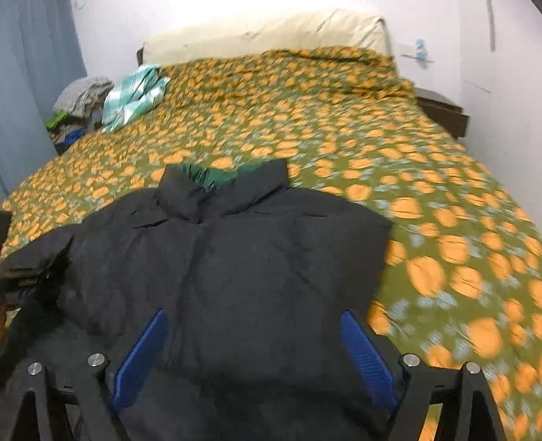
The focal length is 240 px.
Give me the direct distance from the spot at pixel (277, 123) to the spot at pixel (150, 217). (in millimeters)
~515 mm
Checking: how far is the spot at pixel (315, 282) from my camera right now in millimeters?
~231 mm
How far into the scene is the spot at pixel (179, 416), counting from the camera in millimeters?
~132 mm
